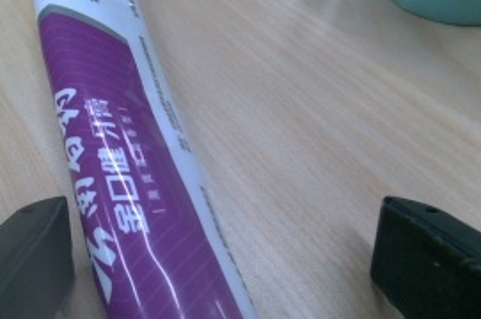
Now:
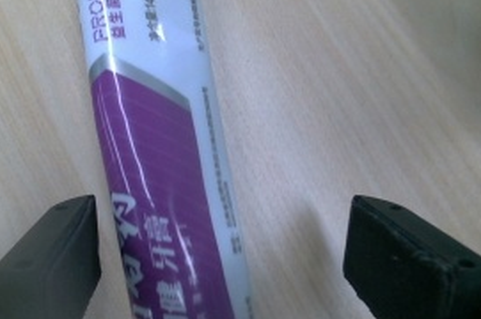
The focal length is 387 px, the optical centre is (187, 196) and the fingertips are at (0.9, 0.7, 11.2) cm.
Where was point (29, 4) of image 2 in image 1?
out of view
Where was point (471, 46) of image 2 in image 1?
[368, 17]
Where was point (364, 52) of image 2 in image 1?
[282, 29]
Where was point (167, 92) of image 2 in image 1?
[106, 30]
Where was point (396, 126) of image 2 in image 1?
[324, 73]
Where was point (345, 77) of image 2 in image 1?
[271, 46]
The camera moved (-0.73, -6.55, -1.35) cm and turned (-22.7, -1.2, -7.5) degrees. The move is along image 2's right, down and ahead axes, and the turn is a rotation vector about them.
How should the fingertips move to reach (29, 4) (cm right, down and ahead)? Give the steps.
Same point in image 1: out of view, so can't triangulate
Estimated depth ≈ 12.9 cm
Right of the camera = (x − centre x) × depth / focal length = (29 − 187) × 12.9 / 387 = -5.3 cm
Down from the camera = (y − centre y) × depth / focal length = (4 − 196) × 12.9 / 387 = -6.4 cm
From the fingertips = (right, down, depth) − fingertips = (-5.3, -6.4, 12.9) − (0.9, 0.7, 11.2) = (-6.2, -7.1, 1.7) cm
Between the fingers? no
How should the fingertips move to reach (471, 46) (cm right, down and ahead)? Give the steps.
Same point in image 1: (368, 17)
Lens distortion: small
With the camera's turn undone = (368, 17) rotated by (22.7, 1.2, 7.5) degrees = (481, -190)
Disparity in y = -190 − 46 = -236 px
Pixels from centre = -190 − 196 = -386 px
Depth = (focal length × move down − pixels from centre × move ahead) / disparity = (387 × (-6.55) − (-386) × (-1.35)) / (-236) = (-2534.85 − 521.1) / (-236) = -3055.95 / (-236) = 12.9 cm
Right of the camera = (x − centre x) × depth / focal length = (471 − 187) × 12.9 / 387 = 9.5 cm
Down from the camera = (y − centre y) × depth / focal length = (46 − 196) × 12.9 / 387 = -5.0 cm
From the fingertips = (right, down, depth) − fingertips = (9.5, -5.0, 12.9) − (0.9, 0.7, 11.2) = (8.6, -5.7, 1.7) cm
Between the fingers? no
